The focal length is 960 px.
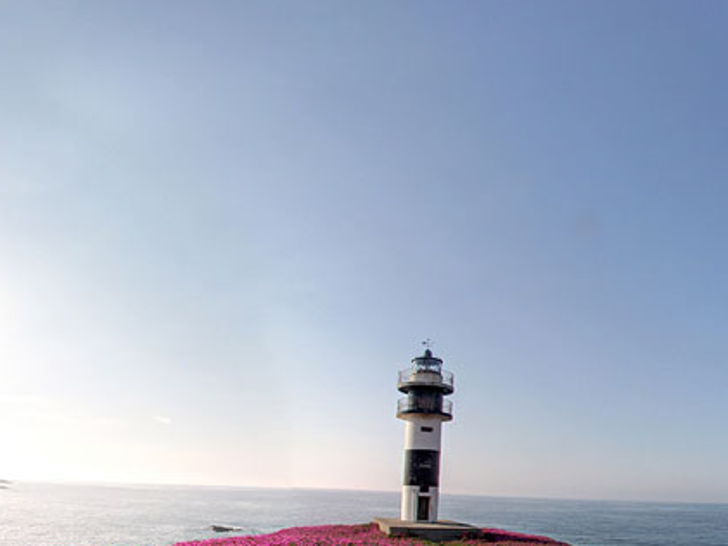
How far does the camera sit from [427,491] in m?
27.4

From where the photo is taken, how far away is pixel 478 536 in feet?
84.3

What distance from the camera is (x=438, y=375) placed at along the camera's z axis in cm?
2845

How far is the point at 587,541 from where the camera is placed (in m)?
66.2
